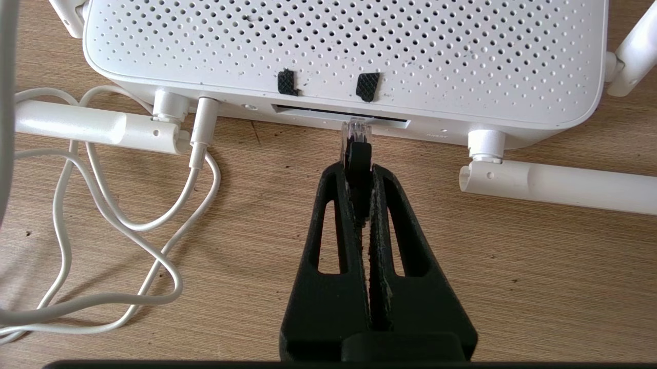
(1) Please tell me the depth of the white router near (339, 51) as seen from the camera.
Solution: 12.1 cm
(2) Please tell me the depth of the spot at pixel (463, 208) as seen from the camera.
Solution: 14.8 cm
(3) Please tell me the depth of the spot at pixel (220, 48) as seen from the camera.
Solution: 12.4 cm
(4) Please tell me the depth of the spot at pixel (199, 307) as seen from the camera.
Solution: 15.0 cm
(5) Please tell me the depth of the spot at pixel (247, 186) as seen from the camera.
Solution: 15.5 cm
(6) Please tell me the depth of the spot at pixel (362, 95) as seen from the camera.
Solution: 11.9 cm
